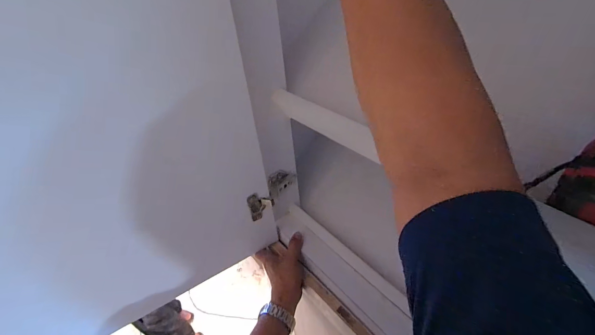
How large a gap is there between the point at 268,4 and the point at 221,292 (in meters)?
2.646

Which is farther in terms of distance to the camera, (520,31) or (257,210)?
(257,210)

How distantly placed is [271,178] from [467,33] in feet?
1.331

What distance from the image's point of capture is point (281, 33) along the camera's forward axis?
441 mm

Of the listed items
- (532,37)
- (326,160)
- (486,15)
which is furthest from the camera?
(326,160)

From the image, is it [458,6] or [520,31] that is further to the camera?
[458,6]

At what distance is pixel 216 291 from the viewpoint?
8.497 ft

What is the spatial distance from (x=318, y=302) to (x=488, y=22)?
0.531 m

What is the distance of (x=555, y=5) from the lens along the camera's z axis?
1.200 feet

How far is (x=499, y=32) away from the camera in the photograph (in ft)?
1.370

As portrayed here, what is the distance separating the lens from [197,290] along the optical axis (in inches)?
101.72

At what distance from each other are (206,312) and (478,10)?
107.18 inches

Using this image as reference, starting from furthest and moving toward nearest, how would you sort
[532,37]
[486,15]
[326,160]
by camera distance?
[326,160]
[486,15]
[532,37]

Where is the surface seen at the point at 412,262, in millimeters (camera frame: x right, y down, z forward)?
(80, 66, 203)

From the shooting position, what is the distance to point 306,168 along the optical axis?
2.314 ft

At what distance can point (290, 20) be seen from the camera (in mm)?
435

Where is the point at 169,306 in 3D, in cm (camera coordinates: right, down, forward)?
(-87.1, 94.1, 196.9)

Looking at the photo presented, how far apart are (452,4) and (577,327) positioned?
0.472m

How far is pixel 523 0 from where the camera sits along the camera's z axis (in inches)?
15.56

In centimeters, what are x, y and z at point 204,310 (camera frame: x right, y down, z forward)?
(-79.4, 122.1, 248.1)

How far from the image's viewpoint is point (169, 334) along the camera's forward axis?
2.007 m

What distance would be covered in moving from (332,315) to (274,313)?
0.100m

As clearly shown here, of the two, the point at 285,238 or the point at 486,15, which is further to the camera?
the point at 285,238
